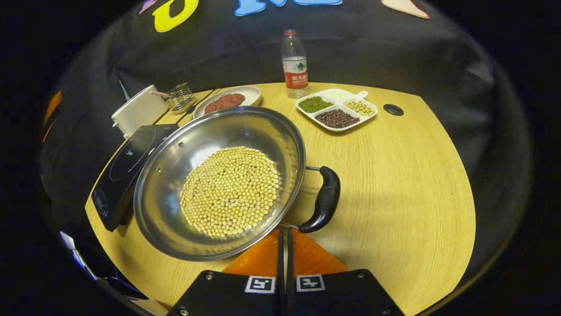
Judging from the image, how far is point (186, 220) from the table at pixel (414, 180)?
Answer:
The vector from point (186, 220) to the table at pixel (414, 180) has a length of 36.3 cm.
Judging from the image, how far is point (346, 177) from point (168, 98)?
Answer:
The vector from point (346, 177) to point (168, 98) has a length of 63.9 cm.
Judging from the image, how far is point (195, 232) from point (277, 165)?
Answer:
The vector from point (195, 232) to point (277, 165) has a length of 16.2 cm.
